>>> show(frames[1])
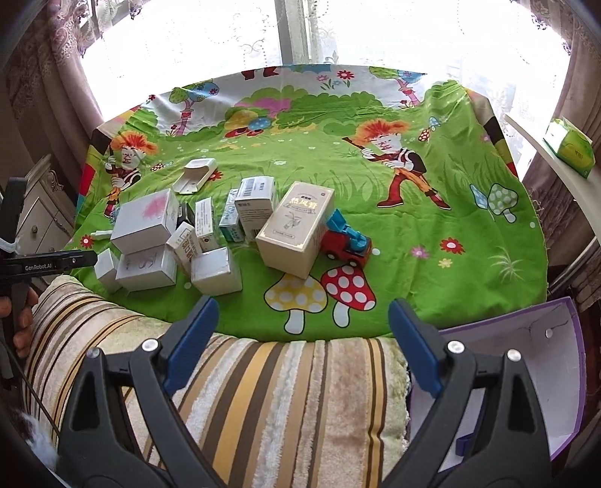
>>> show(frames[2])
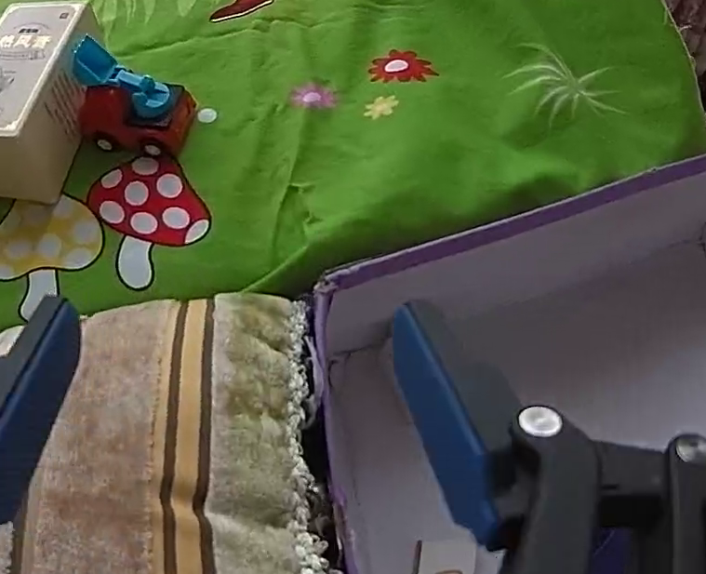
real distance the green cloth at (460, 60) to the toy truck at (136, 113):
7 inches
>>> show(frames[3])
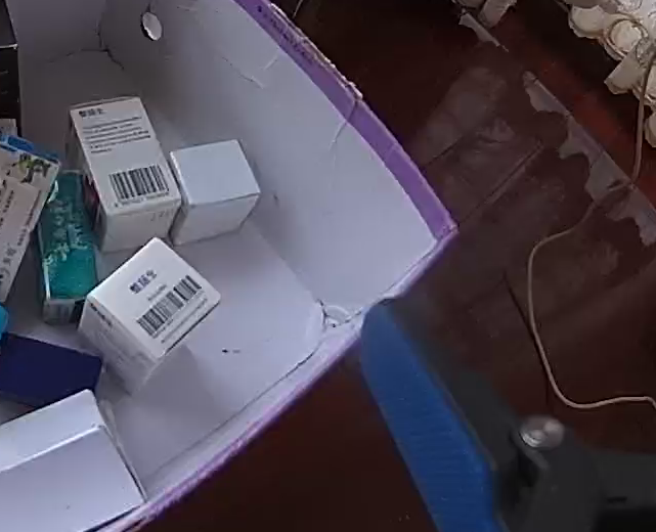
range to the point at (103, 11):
13 inches
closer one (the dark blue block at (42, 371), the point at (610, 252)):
The dark blue block at (42, 371)
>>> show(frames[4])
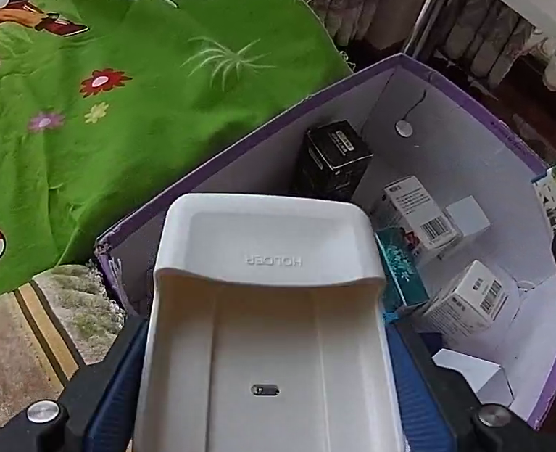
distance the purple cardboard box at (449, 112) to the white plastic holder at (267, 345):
13 inches
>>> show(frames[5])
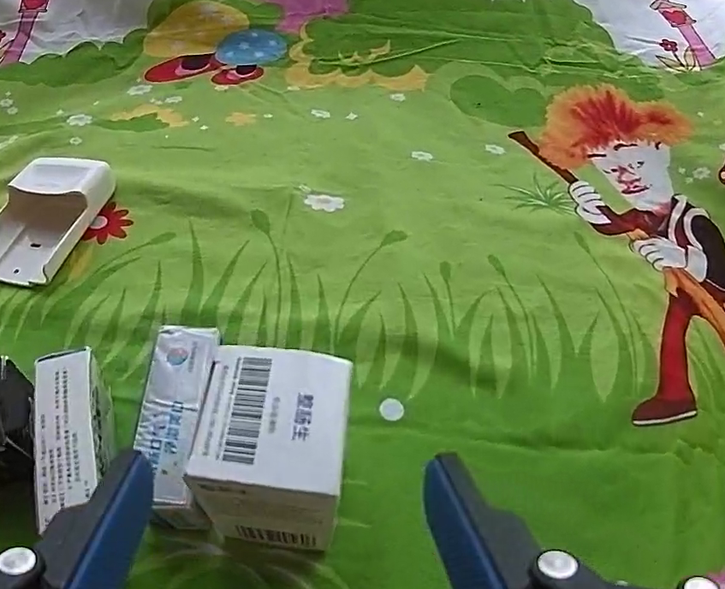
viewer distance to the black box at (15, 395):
7 inches
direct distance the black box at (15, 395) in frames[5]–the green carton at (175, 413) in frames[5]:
3 inches
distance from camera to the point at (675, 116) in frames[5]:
13 inches
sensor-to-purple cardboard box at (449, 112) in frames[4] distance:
14 inches
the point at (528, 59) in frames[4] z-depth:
55 inches
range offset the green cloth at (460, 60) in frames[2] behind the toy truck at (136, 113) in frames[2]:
2 inches
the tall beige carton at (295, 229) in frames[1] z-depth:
9 inches
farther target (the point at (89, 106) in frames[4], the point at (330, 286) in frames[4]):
The point at (89, 106) in frames[4]
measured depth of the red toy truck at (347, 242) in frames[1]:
10 inches
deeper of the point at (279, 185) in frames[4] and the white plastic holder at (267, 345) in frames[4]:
The point at (279, 185) in frames[4]
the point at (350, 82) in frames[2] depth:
11 inches
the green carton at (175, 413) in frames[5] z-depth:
7 inches
